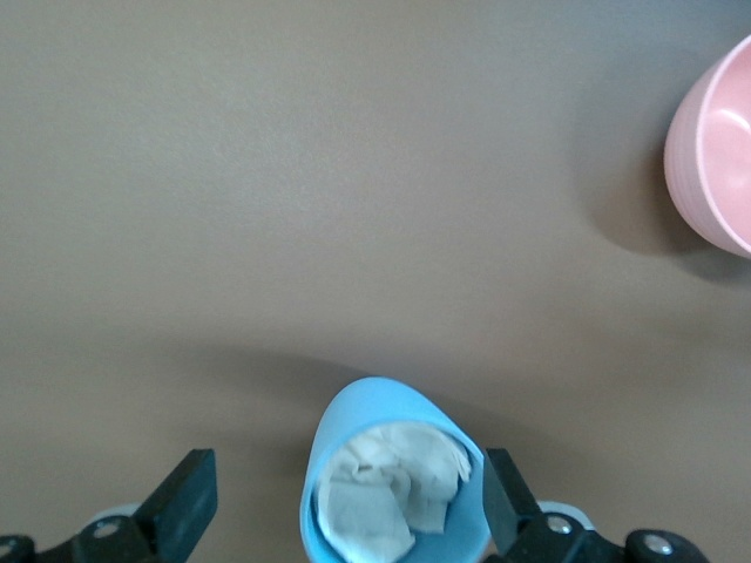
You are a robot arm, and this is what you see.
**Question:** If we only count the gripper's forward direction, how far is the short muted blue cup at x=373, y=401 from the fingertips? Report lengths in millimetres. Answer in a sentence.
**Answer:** The fingertips would draw even with the short muted blue cup at x=373, y=401 after a forward move of 58 mm.

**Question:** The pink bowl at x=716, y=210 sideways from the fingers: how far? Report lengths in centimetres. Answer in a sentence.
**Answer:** The lateral shift required before the jaws line up with the pink bowl at x=716, y=210 is 18.9 cm right.

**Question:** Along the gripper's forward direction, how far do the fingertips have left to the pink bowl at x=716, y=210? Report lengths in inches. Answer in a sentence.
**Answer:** The forward distance from the fingertips along the gripper's axis to the pink bowl at x=716, y=210 is 3.3 in.

